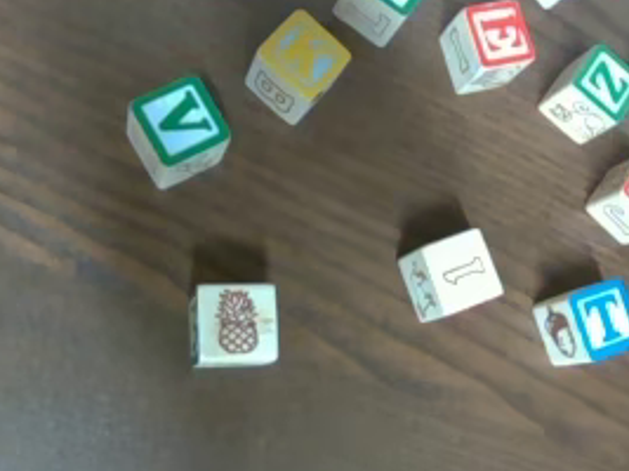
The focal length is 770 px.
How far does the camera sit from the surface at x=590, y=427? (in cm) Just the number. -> 35.2
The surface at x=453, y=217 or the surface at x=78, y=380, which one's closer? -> surface at x=78, y=380
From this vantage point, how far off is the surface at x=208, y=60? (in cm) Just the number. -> 34.4
